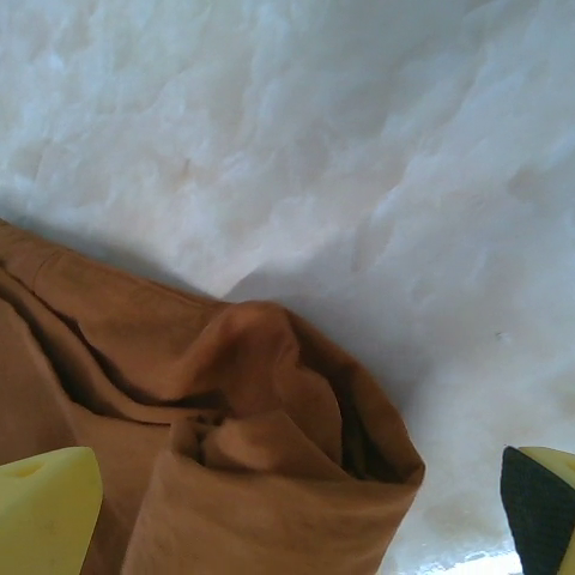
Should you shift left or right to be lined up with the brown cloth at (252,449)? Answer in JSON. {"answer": "left"}
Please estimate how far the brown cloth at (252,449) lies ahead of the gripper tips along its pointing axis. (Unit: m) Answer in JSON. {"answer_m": 0.049}
